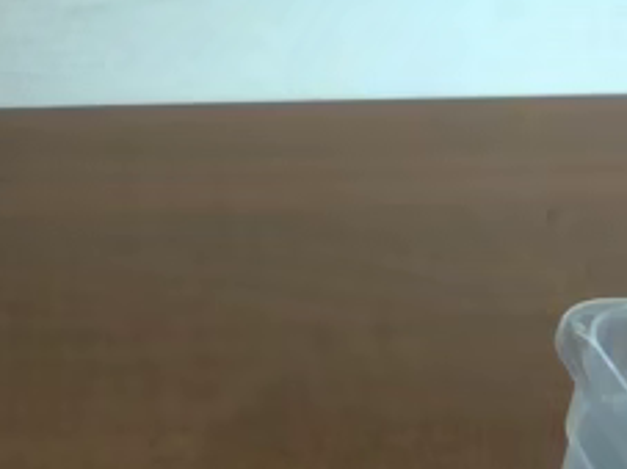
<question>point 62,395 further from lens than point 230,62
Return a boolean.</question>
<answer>False</answer>
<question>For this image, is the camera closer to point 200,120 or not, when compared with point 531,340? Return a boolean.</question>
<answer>False</answer>
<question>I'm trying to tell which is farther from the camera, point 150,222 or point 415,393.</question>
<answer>point 150,222</answer>
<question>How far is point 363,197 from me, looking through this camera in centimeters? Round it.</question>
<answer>54</answer>
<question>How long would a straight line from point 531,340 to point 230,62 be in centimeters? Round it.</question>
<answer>29</answer>
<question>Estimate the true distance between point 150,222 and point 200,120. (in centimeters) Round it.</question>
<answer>14</answer>
